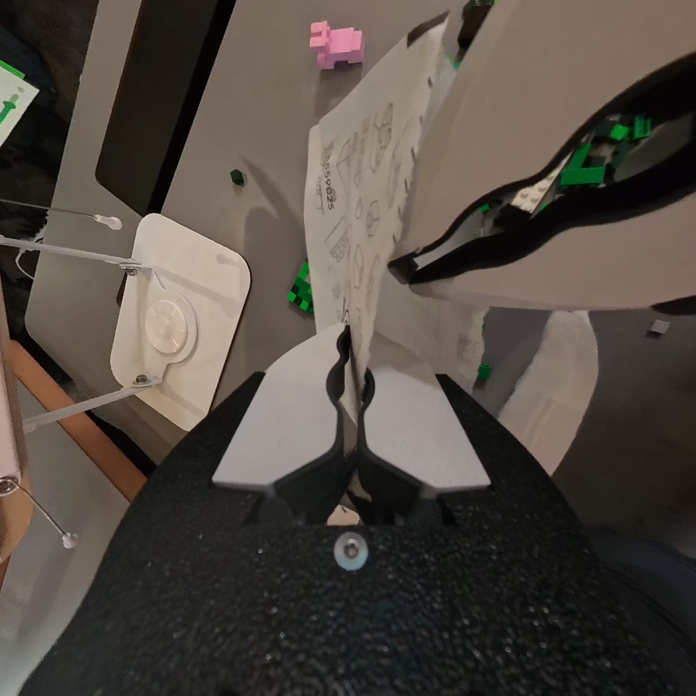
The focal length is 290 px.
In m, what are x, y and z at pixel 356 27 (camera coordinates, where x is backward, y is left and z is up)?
(-0.239, -0.007, 0.263)

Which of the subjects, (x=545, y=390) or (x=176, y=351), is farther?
(x=176, y=351)

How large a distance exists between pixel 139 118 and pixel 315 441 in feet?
1.434

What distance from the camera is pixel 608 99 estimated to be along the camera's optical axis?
45mm

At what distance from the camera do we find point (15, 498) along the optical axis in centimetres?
21.1

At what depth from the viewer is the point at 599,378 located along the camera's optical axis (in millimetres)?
216

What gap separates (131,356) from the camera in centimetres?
37.5

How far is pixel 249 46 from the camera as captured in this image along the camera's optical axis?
271 millimetres

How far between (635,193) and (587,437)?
23.3 cm

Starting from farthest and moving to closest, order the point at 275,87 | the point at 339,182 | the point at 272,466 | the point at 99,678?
the point at 275,87 → the point at 339,182 → the point at 272,466 → the point at 99,678

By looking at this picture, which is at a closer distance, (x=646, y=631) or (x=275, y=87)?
(x=646, y=631)

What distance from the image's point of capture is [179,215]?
0.324m

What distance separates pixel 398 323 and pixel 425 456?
0.198ft

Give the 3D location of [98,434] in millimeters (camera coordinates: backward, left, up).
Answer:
(-388, 331, -115)

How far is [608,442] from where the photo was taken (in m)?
0.220

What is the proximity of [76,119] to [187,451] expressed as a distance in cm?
50.9

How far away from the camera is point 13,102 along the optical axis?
0.562 feet

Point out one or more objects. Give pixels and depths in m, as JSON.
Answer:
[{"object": "little grey brick", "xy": [659, 326], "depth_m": 0.198}, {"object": "tiny dark green brick", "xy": [237, 177], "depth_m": 0.285}, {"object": "white paper bag", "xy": [357, 188], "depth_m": 0.098}, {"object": "grey worktop", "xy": [263, 113], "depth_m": 0.276}, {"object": "pink brick pig", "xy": [337, 45], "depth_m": 0.231}]
